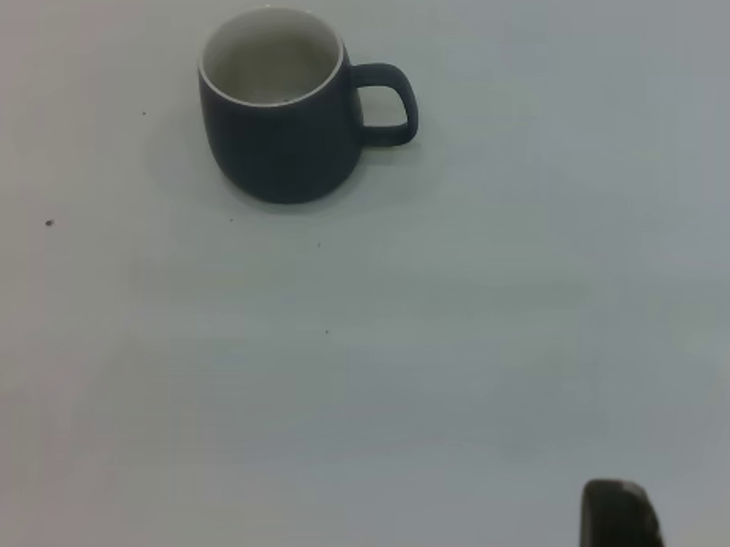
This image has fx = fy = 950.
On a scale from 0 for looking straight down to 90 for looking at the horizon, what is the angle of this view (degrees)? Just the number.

32

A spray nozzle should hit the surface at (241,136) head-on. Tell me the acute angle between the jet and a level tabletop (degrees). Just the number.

3

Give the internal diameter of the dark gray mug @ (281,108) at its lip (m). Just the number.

0.077

